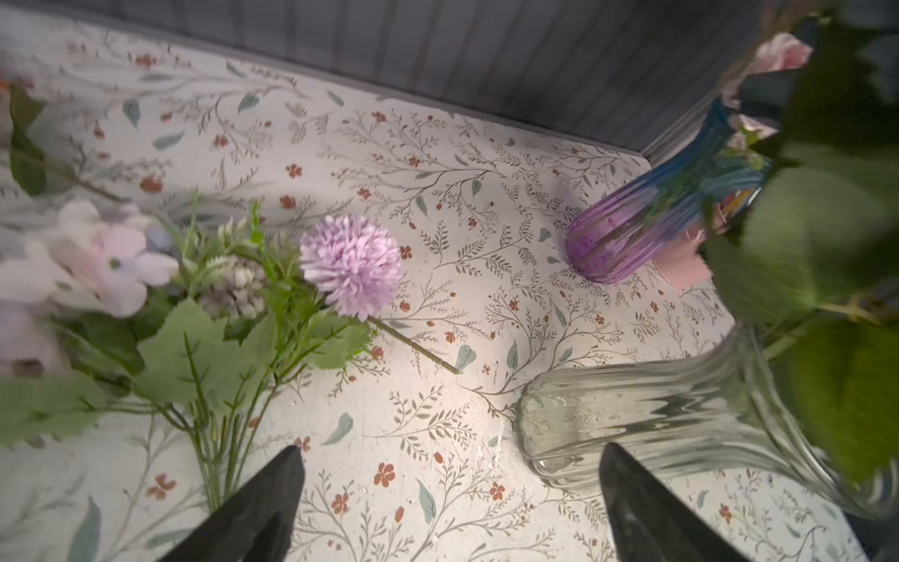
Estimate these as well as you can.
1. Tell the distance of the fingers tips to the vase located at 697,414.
172 millimeters.
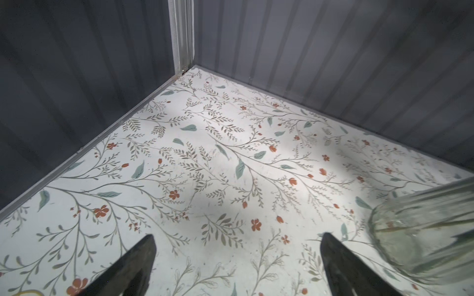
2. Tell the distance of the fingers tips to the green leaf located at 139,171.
227 millimeters.
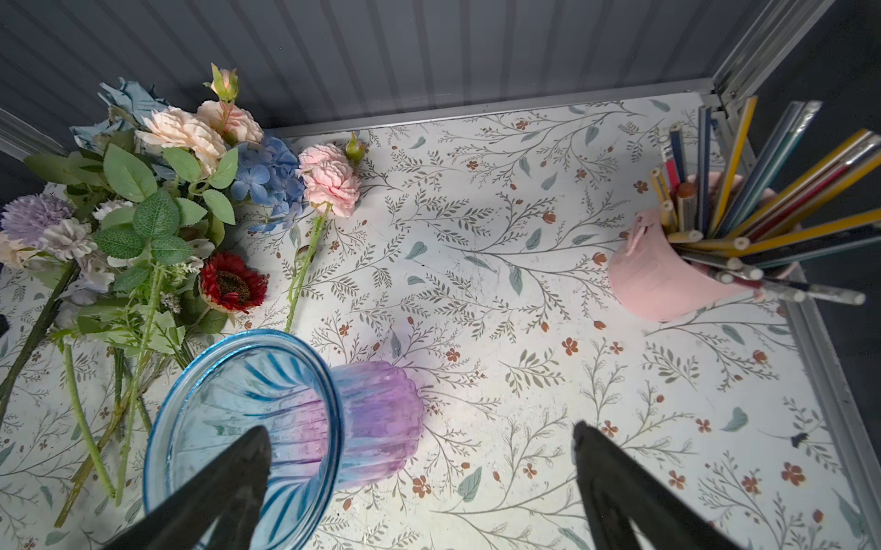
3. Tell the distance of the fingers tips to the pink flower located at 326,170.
346 millimeters.
